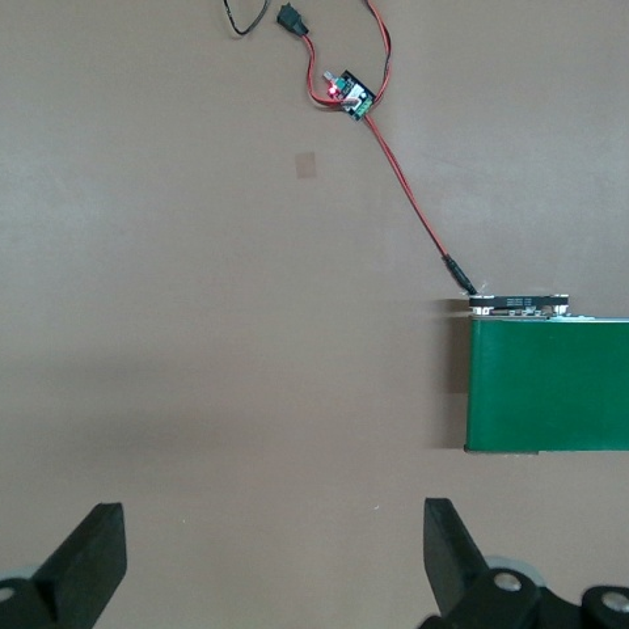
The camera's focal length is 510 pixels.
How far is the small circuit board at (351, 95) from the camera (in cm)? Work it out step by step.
True size ≈ 6.5 cm
Edges: (327, 72), (367, 110)
Size in the image = √((367 − 327)² + (110 − 72)²) = 55 px
Depth = focal length × true size / size in the image = 510 × 6.5 / 55 = 60.3 cm
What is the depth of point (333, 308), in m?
0.625
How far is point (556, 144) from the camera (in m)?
0.601
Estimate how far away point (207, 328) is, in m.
0.628
